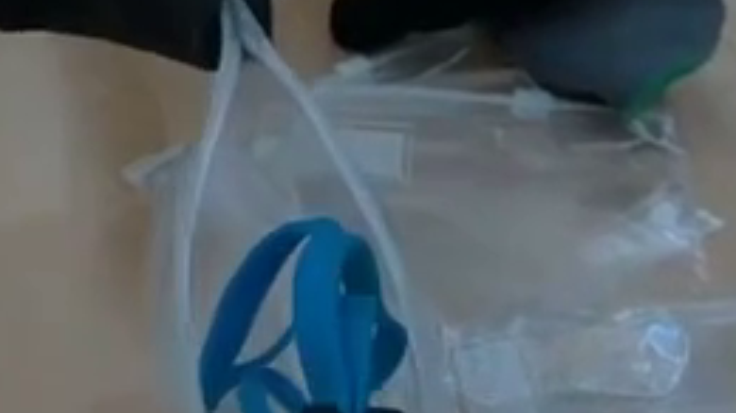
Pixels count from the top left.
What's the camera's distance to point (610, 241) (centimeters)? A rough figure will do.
I'd say 34cm.
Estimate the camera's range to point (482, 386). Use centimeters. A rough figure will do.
It's roughly 29cm from the lens.
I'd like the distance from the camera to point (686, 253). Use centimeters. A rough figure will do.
Looks like 33cm.
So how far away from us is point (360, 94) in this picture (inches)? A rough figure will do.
Roughly 15in from the viewpoint.
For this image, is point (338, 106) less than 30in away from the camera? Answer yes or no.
yes
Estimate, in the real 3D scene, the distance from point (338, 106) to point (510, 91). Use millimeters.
70mm
